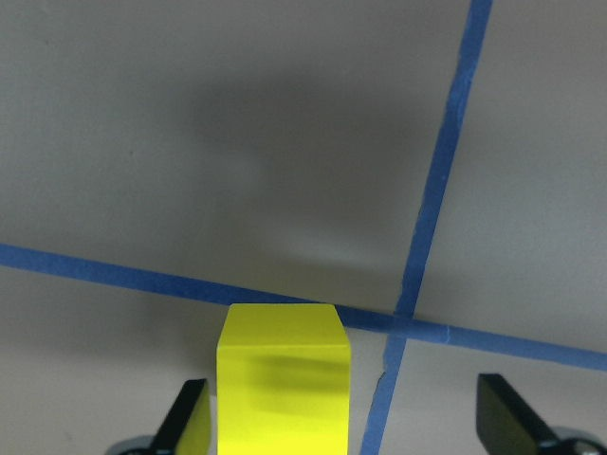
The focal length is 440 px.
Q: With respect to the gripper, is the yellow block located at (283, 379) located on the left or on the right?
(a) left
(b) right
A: a
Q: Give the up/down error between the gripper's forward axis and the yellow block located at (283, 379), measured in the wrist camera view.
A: 3 mm up
